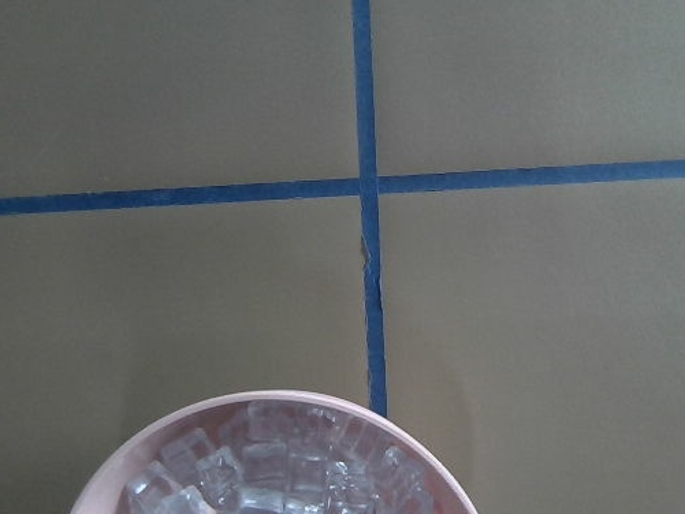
(1) distance camera point column 297, row 178
Answer in millimeters.
Solution: 369mm.
(2) Give me the range from the camera to point column 151, row 287. Answer in millimeters.
Solution: 375mm.
(3) How much distance separates the camera from point column 484, row 269 (millimeters)?
Solution: 363mm.
(4) Please compute the straight-line distance between point column 484, row 269 and point column 594, row 211. Answer in millimeters.
Solution: 70mm.
